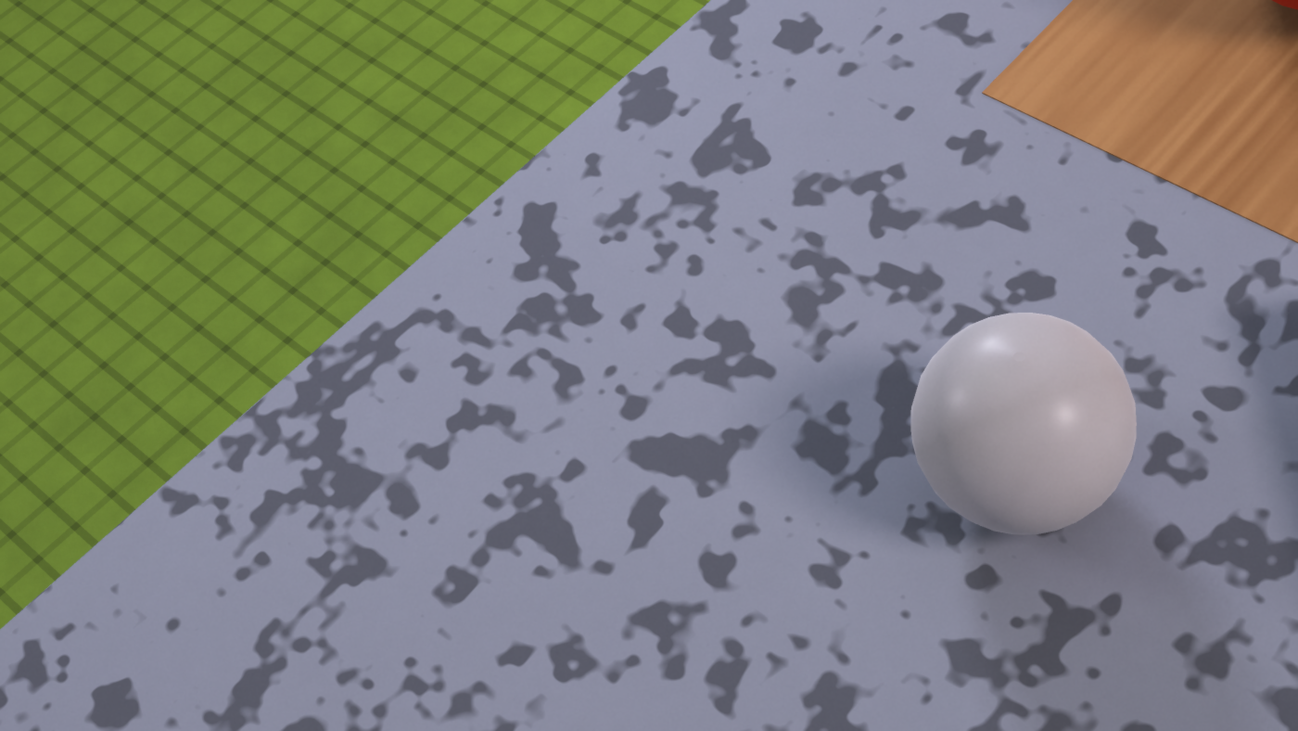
Between the surface at (940, 413) and the surface at (1006, 497), what's the distance? Roughly is fine. Answer in a sentence.
Going straight from the surface at (940, 413) to the surface at (1006, 497) covers 2 cm.
Between the surface at (984, 312) and the surface at (935, 488), what's the distance? Roughly is fine. Answer in a sentence.
Going straight from the surface at (984, 312) to the surface at (935, 488) covers 6 cm.
Between the surface at (16, 129) and the surface at (981, 488), what's the distance? Roughly is fine. Answer in a sentence.
Going straight from the surface at (16, 129) to the surface at (981, 488) covers 169 cm.
Tell me the distance from the camera to the ball at (1024, 423). Roughly is fine. Answer in a sentence.
The ball at (1024, 423) has a depth from the camera of 33 cm.
